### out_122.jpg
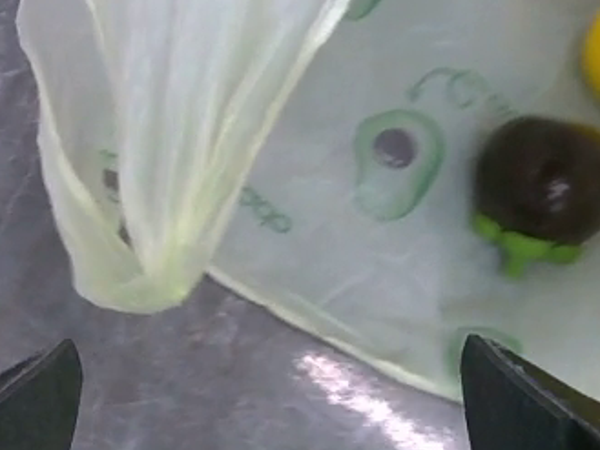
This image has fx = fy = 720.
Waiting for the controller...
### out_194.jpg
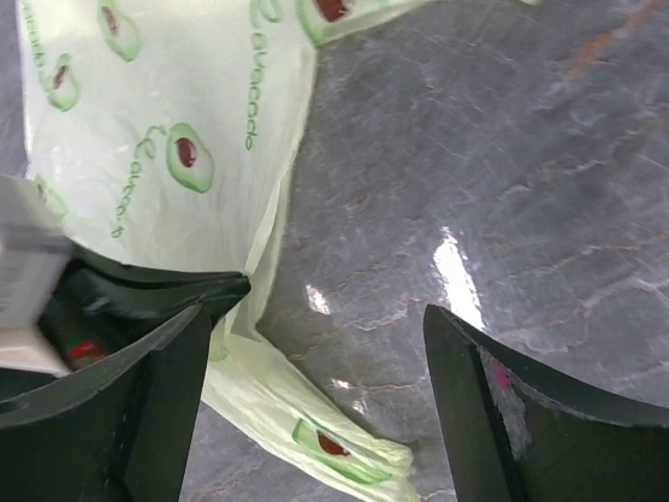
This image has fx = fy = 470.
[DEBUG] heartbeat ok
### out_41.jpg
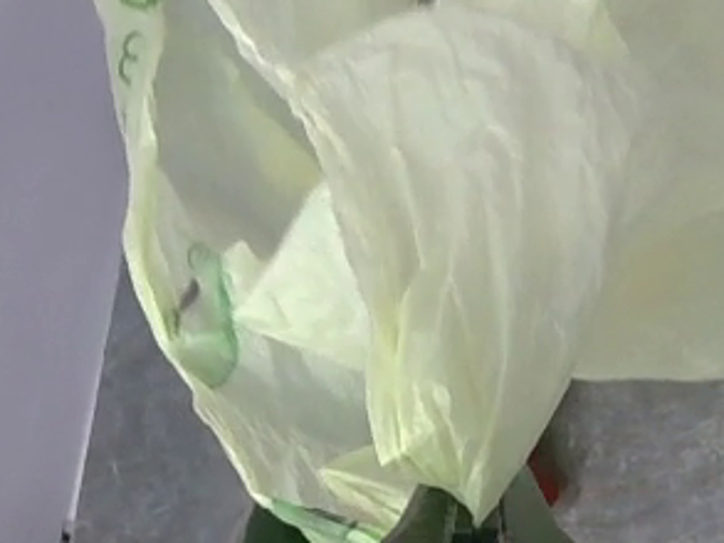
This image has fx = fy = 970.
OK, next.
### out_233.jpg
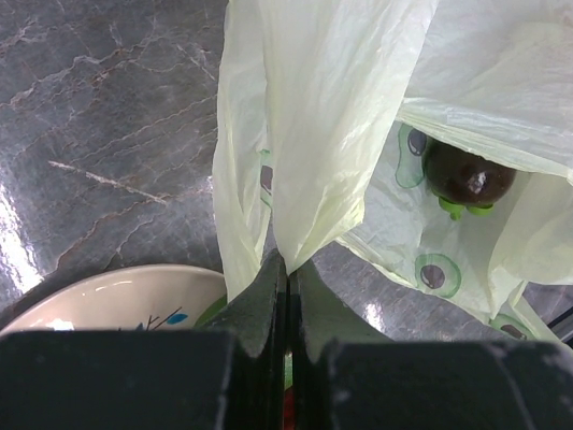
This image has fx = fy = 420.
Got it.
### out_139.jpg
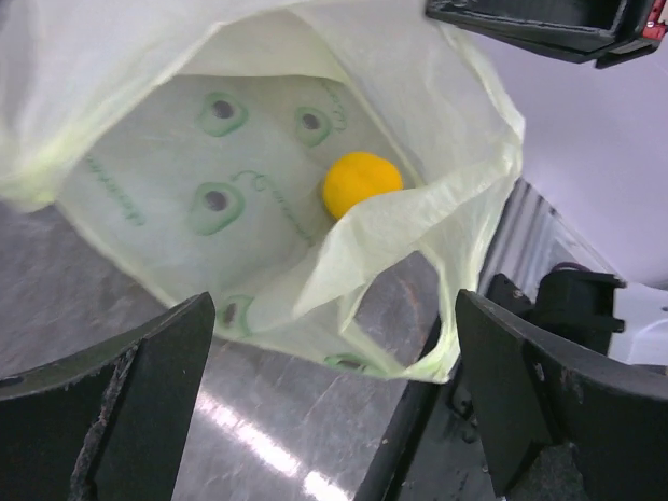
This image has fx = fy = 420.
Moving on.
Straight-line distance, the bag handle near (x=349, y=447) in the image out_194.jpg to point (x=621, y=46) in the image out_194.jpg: 24.7 centimeters.
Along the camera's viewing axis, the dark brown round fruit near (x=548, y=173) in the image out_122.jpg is 31.8 centimeters out.
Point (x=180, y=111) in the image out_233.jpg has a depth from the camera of 24.4 centimeters.
